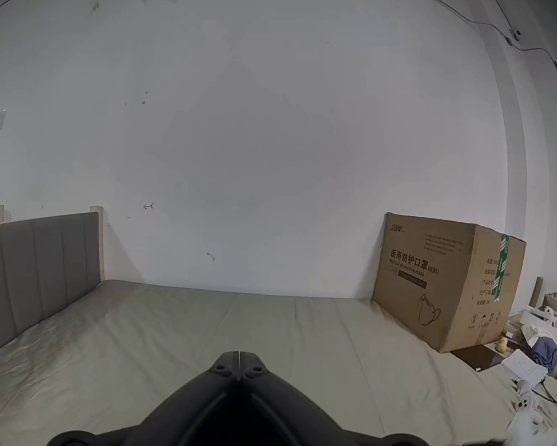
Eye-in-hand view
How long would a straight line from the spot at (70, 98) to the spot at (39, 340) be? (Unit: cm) About 130 centimetres
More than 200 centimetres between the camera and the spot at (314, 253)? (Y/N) N
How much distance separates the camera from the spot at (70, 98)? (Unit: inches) About 36 inches
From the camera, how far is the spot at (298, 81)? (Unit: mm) About 1144 millimetres
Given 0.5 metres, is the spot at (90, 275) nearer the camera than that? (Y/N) N
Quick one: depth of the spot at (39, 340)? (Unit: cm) About 40 centimetres
